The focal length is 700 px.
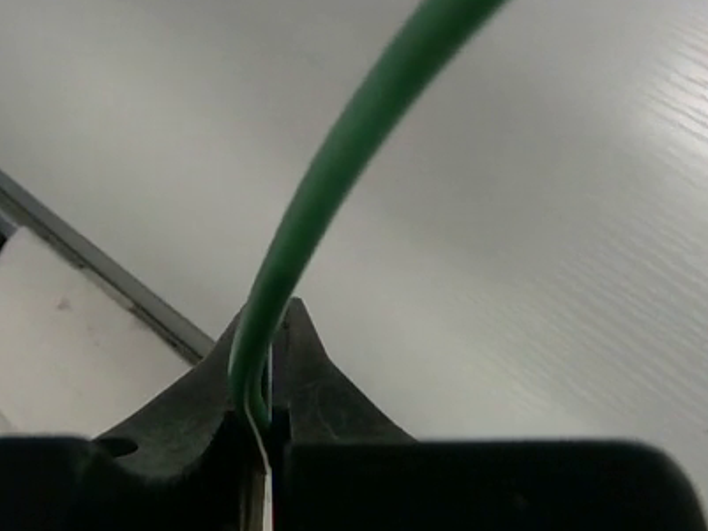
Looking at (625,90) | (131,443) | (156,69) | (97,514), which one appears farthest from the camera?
(156,69)

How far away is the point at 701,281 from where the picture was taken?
10.84 inches

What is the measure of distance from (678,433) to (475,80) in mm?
160

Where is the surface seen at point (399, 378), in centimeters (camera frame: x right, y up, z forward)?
(1.9, -4.8, 30.3)

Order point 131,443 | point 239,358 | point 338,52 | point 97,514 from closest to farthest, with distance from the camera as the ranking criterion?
point 97,514 → point 131,443 → point 239,358 → point 338,52

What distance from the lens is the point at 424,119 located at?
11.85 inches

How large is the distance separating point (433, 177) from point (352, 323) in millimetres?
72

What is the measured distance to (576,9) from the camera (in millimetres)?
286

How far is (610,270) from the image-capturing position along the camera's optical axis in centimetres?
28.3

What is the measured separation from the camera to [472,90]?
0.972 ft

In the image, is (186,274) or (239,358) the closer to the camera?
(239,358)

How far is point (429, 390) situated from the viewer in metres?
0.300

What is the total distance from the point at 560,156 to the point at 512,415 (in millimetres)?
107

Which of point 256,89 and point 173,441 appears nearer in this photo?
point 173,441

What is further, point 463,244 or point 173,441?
point 463,244

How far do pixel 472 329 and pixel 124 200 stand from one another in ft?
0.580

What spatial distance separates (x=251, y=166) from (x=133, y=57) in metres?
0.087

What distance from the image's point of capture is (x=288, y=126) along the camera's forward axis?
316 millimetres

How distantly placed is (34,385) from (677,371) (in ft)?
0.958

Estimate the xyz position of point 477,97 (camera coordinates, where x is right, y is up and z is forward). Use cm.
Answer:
(5.2, 7.1, 29.6)

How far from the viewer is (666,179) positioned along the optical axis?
0.913ft

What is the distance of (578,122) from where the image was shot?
286 millimetres

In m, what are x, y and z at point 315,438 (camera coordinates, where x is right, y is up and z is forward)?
(-0.004, -0.019, 0.078)
